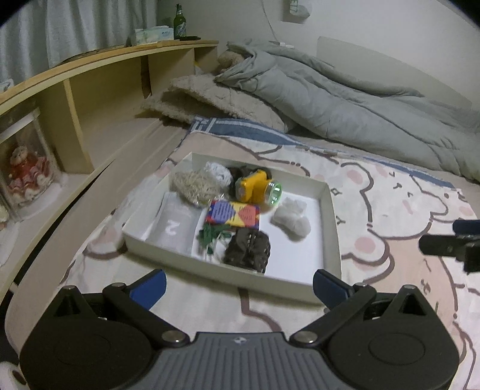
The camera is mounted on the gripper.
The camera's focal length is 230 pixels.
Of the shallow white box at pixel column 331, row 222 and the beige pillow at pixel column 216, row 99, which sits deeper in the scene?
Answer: beige pillow
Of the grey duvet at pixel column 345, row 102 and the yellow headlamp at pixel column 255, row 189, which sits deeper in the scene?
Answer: grey duvet
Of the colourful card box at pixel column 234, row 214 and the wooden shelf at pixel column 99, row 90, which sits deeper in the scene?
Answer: wooden shelf
